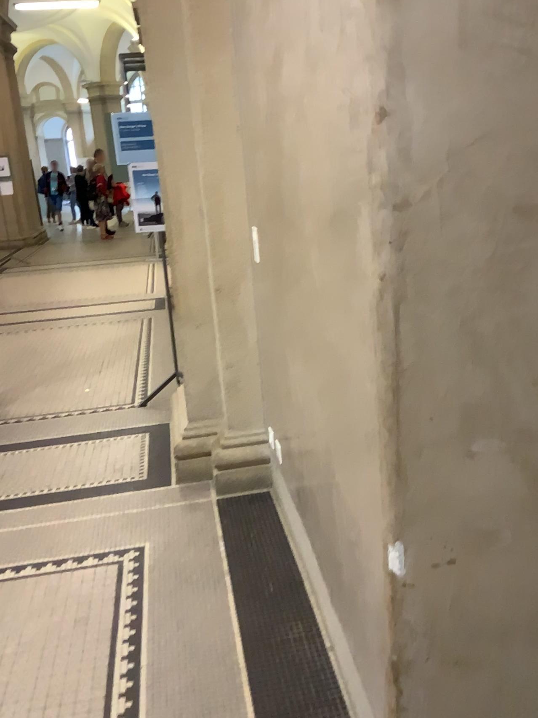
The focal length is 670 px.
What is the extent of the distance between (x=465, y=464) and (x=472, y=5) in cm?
78

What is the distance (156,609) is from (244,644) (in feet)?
1.24

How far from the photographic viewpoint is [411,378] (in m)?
1.22

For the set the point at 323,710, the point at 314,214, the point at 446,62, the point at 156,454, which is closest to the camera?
the point at 446,62

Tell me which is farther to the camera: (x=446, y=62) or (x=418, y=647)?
(x=418, y=647)

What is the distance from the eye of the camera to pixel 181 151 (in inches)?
116

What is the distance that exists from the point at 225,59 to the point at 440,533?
2147 millimetres

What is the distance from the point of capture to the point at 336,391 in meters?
1.60

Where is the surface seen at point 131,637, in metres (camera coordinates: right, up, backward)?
(-0.46, -0.93, -2.26)

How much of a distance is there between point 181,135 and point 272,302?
3.30ft

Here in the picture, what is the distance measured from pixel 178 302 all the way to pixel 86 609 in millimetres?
1429

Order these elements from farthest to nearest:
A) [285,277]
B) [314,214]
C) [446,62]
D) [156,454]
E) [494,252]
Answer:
[156,454]
[285,277]
[314,214]
[494,252]
[446,62]

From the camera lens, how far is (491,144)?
1.09 metres

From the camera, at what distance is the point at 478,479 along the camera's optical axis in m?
1.27

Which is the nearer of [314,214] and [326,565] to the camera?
[314,214]

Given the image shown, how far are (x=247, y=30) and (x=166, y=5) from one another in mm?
926

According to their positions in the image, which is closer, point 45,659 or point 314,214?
point 314,214

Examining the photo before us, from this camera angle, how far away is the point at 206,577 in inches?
100

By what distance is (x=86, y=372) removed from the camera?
16.3 feet

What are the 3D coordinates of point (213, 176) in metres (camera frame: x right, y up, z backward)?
(-0.24, 0.79, -2.90)

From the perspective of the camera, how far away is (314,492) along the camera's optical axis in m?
2.08

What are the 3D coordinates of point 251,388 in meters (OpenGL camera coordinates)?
(-0.08, -0.13, -3.10)

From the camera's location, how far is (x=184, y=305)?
3.20 meters
